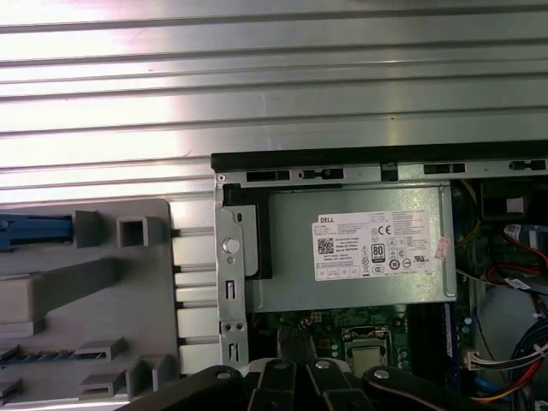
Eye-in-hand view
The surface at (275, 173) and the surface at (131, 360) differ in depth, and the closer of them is the surface at (275, 173).
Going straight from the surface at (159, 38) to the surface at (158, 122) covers 9 centimetres.
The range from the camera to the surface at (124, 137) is 37 centimetres.
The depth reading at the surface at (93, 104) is 37 centimetres.
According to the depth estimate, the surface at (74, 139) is 37 centimetres from the camera.
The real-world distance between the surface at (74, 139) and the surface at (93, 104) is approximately 5 centimetres.
